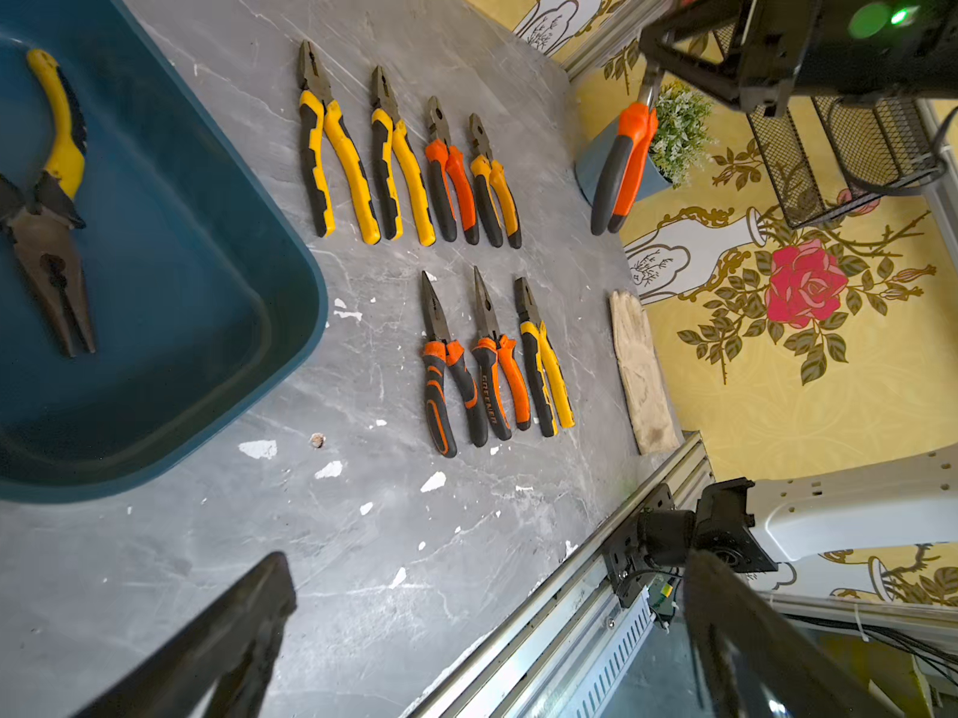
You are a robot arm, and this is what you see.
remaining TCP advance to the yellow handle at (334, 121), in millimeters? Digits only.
326
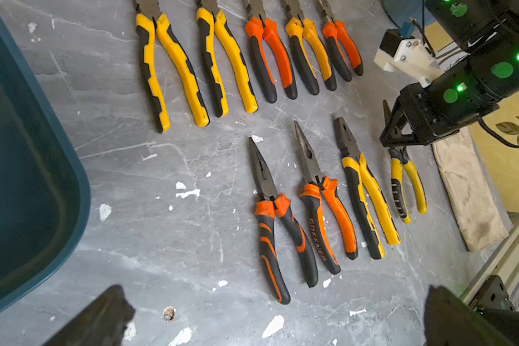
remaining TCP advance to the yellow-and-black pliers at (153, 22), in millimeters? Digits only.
273
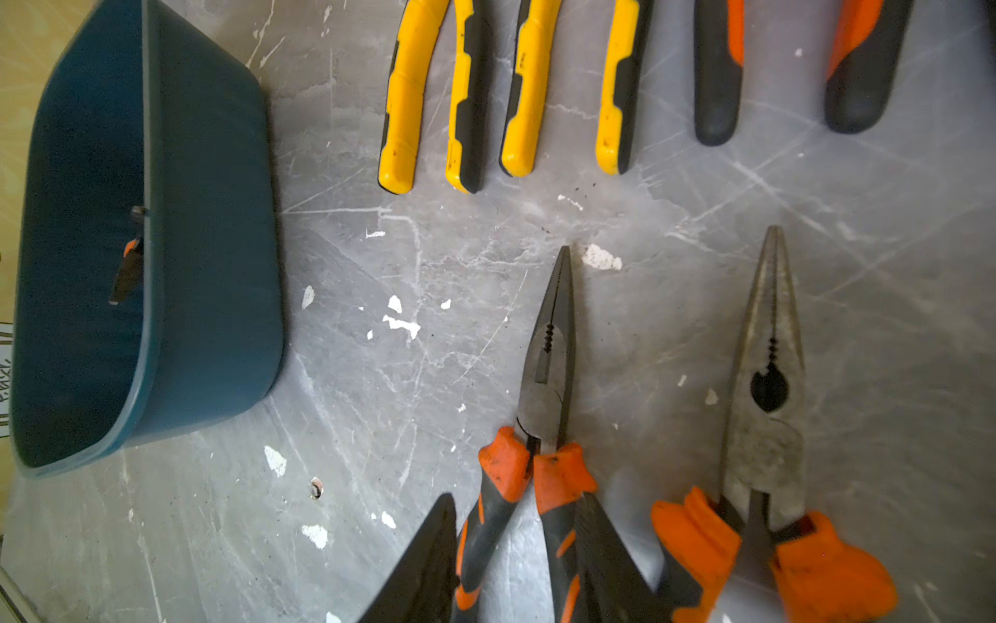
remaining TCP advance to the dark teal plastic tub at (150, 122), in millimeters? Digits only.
106
